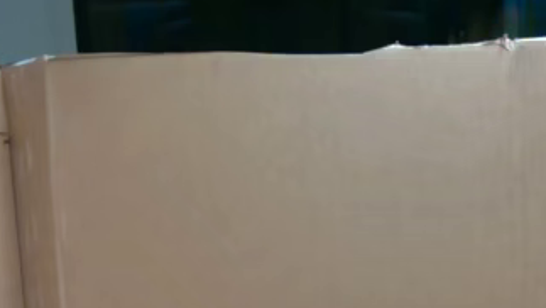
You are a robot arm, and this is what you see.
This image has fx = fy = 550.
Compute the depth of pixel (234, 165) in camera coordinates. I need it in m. Around 0.821 m
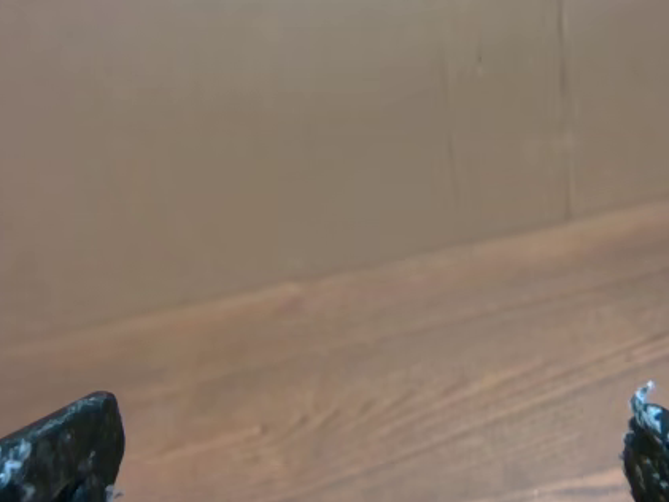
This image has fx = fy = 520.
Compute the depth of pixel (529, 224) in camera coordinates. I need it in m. Around 0.675 m
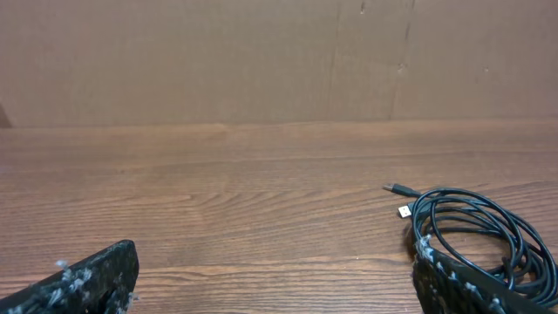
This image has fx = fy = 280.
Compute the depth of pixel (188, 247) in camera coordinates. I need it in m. Around 0.318 m
